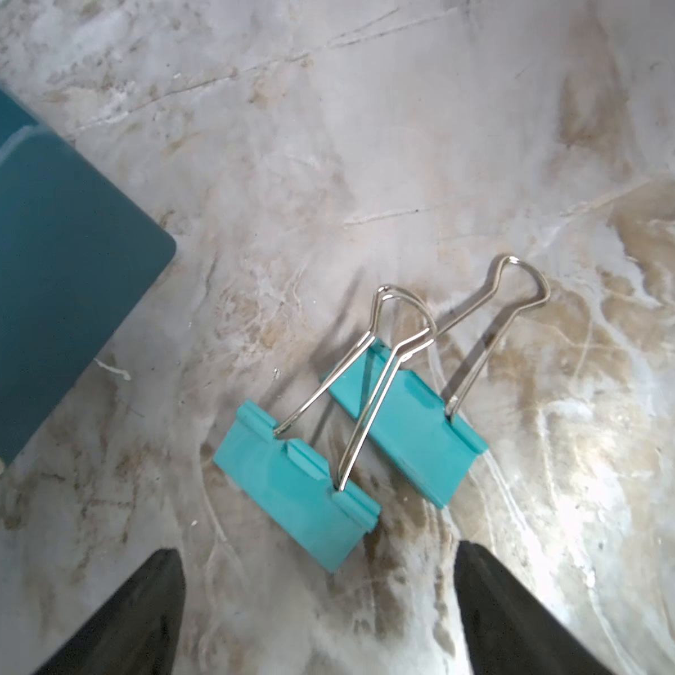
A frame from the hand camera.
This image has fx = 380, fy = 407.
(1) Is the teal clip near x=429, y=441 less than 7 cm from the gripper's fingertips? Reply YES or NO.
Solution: YES
